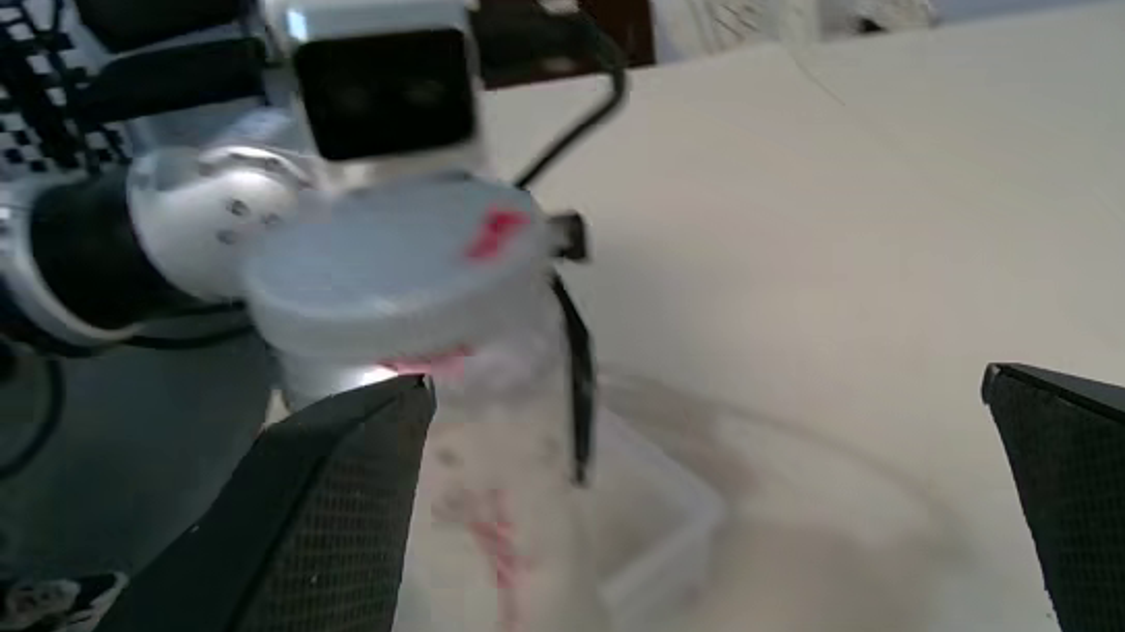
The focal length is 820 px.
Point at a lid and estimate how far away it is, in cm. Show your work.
Location: (421, 266)
Edges: (244, 289), (550, 249)
Apparent span = √((550 - 244)² + (289 - 249)²) = 309 px
Physical span ≈ 5.5 cm
Distance = focal length × physical span / apparent span = 820 × 5.5 / 309 = 14.6 cm
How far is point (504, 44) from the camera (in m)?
0.209
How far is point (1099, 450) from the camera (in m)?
0.081
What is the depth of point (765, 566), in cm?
29.4
